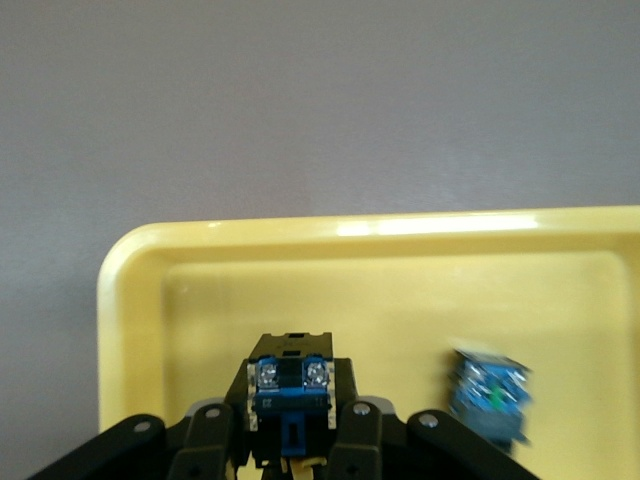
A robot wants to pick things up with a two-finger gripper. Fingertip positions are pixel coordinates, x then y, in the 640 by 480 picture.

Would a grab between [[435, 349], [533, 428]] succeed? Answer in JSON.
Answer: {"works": true}

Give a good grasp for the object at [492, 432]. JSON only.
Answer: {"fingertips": [[435, 357], [532, 423]]}

